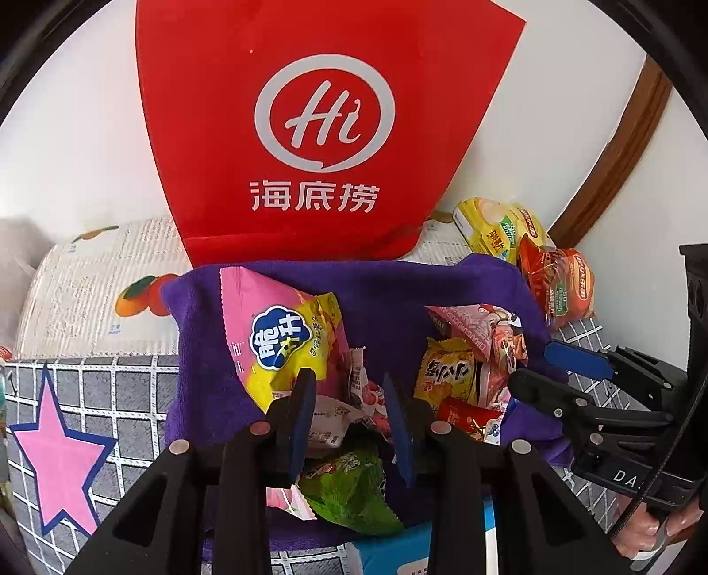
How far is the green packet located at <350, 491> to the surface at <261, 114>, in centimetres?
20.6 cm
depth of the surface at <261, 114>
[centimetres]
12.1 cm
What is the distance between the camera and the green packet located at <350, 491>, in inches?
4.3 in
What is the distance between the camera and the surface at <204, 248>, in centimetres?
20.7 cm
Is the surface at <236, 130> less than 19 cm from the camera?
Yep
